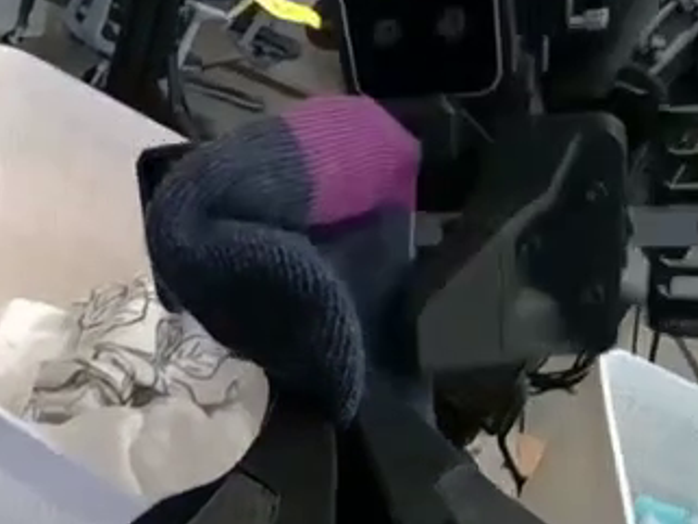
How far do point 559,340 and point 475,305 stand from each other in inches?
1.84

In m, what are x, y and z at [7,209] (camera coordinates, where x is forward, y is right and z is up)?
(0.526, -0.270, 0.042)

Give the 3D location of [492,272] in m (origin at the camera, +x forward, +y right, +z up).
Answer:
(0.155, 0.029, -0.002)

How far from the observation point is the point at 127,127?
49.1 centimetres

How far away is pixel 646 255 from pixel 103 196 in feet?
1.318

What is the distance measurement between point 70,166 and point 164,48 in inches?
4.78

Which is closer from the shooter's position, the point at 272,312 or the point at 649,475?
the point at 272,312

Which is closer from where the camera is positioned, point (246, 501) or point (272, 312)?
point (246, 501)

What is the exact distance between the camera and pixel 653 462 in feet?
1.665

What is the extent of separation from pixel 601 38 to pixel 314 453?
20.5 centimetres

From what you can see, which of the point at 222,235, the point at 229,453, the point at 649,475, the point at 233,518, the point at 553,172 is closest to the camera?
the point at 233,518

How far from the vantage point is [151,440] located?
12.23 inches

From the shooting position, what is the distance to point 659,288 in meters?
0.211

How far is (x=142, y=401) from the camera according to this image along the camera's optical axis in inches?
12.82

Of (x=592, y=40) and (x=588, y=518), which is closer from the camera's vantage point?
(x=592, y=40)

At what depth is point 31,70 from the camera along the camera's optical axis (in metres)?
0.491

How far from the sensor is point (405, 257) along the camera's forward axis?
0.136m

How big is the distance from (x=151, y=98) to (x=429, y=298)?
0.476 metres

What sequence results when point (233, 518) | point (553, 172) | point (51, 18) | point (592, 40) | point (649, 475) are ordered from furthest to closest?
point (51, 18), point (649, 475), point (592, 40), point (553, 172), point (233, 518)

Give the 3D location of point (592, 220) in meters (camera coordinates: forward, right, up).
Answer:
(0.182, 0.058, 0.010)

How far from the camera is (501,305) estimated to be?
0.160m

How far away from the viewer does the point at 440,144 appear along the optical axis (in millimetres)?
209

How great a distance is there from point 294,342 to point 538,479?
0.425 metres
